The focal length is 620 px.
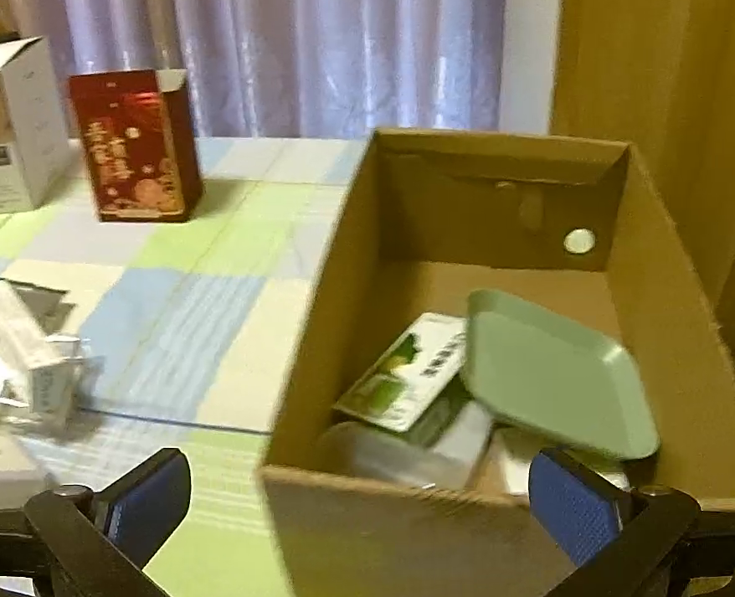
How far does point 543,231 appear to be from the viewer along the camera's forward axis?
1.716 feet

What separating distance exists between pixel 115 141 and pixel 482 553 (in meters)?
0.52

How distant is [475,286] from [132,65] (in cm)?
139.7

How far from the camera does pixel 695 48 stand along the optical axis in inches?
24.76

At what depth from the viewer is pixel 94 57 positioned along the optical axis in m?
1.56

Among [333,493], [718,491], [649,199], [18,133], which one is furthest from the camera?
[18,133]

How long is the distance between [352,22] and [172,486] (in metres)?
1.58

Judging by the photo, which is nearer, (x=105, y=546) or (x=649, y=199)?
(x=105, y=546)

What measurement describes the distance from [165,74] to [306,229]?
8.27 inches

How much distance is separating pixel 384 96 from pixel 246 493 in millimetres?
1411

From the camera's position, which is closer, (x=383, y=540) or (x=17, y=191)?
(x=383, y=540)

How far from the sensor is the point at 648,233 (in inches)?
16.22

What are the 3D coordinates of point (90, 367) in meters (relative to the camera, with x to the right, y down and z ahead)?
(-0.224, 0.055, 0.471)

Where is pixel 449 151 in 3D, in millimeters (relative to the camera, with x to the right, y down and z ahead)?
(66, -118, 490)

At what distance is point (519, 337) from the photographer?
1.384 feet

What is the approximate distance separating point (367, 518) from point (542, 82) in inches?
27.66

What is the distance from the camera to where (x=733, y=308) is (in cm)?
84.9

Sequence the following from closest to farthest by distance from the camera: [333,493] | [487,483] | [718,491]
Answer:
[333,493] < [718,491] < [487,483]

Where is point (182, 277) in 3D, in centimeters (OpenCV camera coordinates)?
(-17.0, -2.0, 56.0)

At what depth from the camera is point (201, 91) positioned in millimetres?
1632

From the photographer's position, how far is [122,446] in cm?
40.9

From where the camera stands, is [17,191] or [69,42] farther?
[69,42]

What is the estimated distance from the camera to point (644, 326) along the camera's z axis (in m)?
0.42
